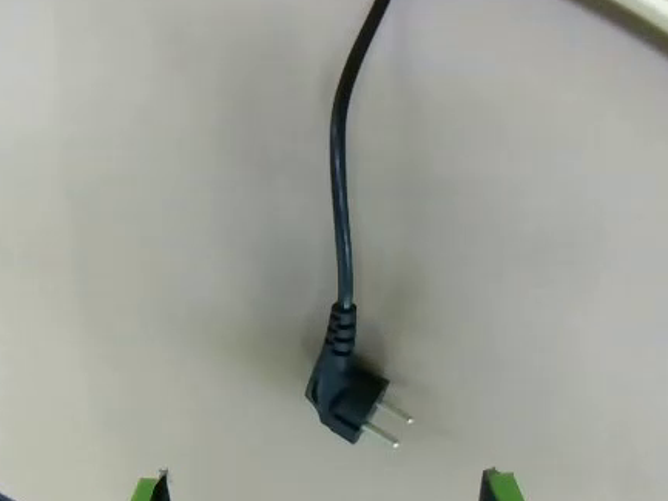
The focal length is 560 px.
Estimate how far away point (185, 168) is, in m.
0.260
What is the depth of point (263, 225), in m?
0.265
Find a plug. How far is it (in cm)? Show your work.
Pixel: (346, 392)
Edge pixels: (313, 402), (373, 371)
Apparent size = √((373 − 313)² + (402 − 371)²) = 68 px
True size ≈ 3.3 cm
Distance from the camera = focal length × true size ÷ apparent size = 560 × 3.3 ÷ 68 = 27.2 cm
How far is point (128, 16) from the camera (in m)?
0.238
